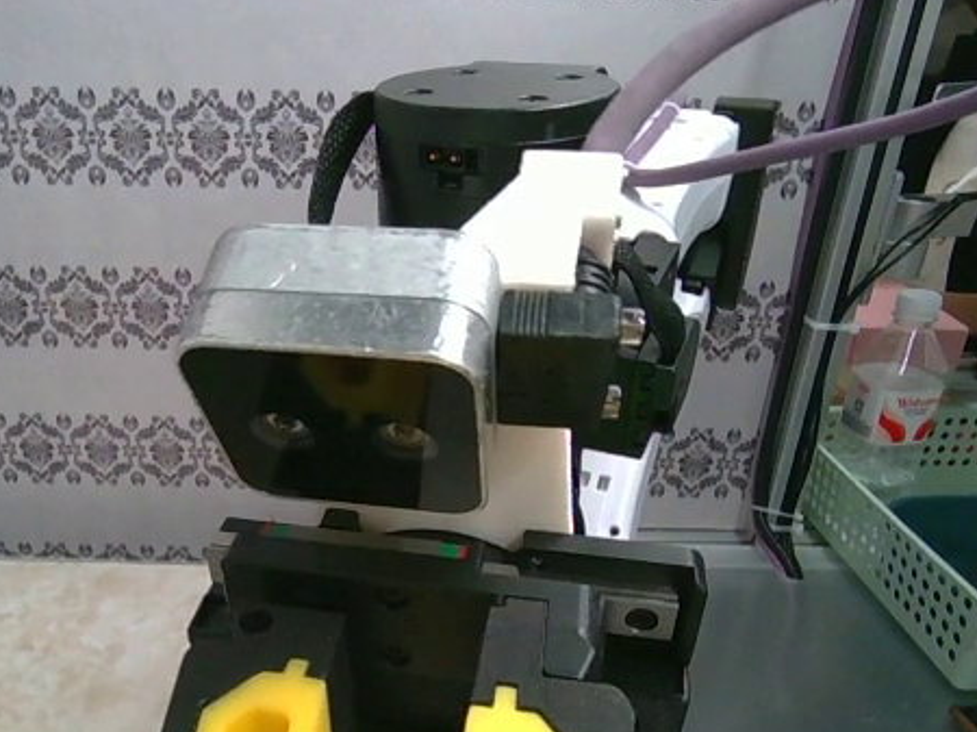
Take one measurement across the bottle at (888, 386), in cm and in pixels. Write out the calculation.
Physical span: about 7.5 cm
Opposite edges: (851, 375), (938, 401)
Span in the image = sqrt((938 - 851)^2 + (401 - 375)^2) = 91 px
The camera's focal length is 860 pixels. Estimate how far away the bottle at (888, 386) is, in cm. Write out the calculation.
Distance = focal length * physical span / span in the image = 860 * 7.5 / 91 = 70.9 cm
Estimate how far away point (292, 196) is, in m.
0.66
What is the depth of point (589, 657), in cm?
14.1
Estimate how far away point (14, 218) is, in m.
0.67
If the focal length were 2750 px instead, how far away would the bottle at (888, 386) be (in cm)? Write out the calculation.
Distance = focal length * physical span / span in the image = 2750 * 7.5 / 91 = 226.6 cm
